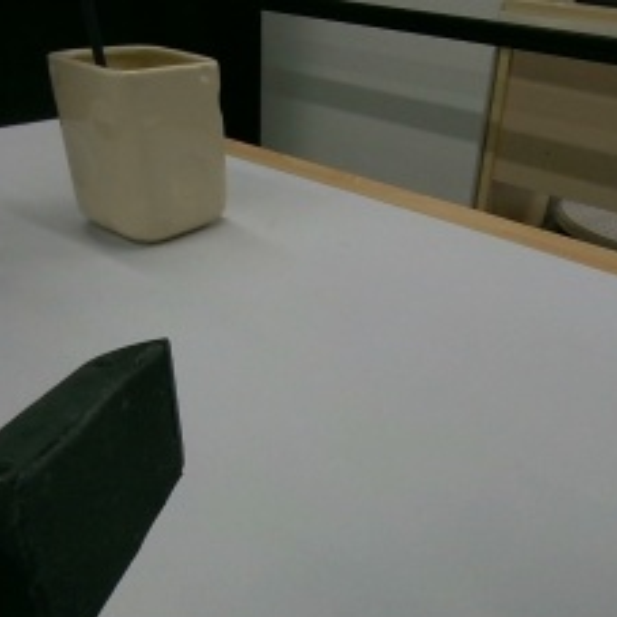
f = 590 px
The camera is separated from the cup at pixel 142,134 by 34 centimeters.
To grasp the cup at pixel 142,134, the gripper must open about 10 centimeters.
